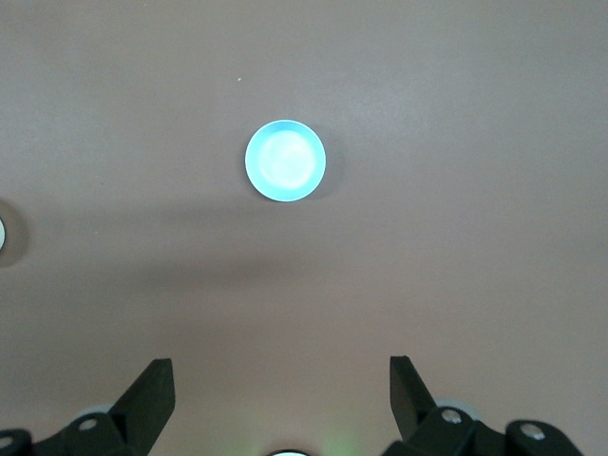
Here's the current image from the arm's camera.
larger camera distance the point at (518, 396) or the point at (322, 104) = the point at (518, 396)
depth at the point at (270, 309) = 63 cm
the point at (229, 84) depth from viewpoint = 56 cm
